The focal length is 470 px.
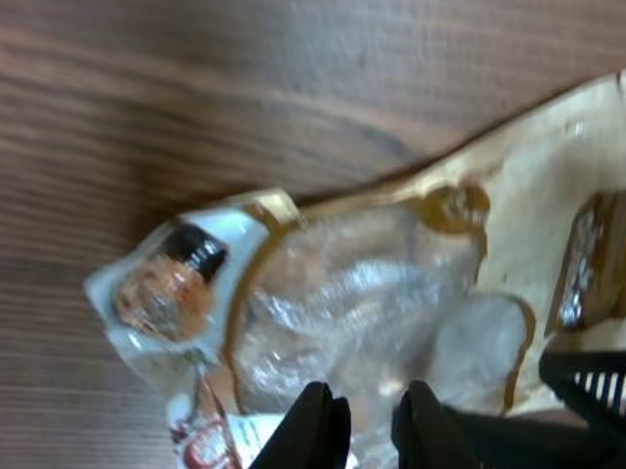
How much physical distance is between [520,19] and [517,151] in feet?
0.160

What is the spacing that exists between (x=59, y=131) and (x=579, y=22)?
0.189m

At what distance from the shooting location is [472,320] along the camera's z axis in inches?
7.69

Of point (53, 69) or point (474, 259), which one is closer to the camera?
point (53, 69)

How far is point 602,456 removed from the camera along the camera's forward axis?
0.113m

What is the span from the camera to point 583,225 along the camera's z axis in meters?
0.194

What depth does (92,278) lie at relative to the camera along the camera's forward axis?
173 mm

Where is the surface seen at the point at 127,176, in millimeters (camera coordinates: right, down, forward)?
(-62, -20, 164)

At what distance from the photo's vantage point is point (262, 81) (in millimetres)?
161

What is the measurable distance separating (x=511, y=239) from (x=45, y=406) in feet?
0.642

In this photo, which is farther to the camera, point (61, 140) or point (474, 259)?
point (474, 259)

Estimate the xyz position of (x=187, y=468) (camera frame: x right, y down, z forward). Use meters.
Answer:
(-0.045, 0.085, 0.172)

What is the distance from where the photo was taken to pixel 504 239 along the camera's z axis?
0.623ft

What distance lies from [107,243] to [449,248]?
0.417 feet

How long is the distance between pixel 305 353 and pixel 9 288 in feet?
0.347

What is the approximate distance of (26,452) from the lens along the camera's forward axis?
0.620 feet

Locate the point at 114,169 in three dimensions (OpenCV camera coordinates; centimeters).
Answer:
(-6.6, -2.2, 16.3)

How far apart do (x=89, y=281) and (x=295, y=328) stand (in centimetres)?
7.5

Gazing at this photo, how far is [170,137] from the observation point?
16.3 centimetres

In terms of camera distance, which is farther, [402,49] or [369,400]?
[369,400]

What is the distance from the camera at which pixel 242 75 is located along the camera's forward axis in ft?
0.525
